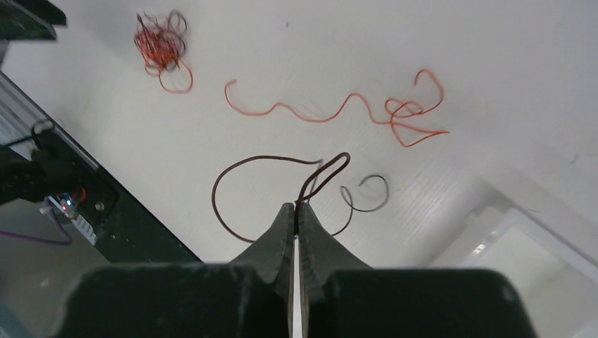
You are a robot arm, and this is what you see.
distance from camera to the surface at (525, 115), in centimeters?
33.4 centimeters
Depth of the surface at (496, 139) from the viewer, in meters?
0.344 meters
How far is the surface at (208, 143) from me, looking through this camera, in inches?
17.8 inches
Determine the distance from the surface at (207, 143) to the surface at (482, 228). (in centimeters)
38.1 centimeters
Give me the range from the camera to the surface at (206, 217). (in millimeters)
465 millimeters
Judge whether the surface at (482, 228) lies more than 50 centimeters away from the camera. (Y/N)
N
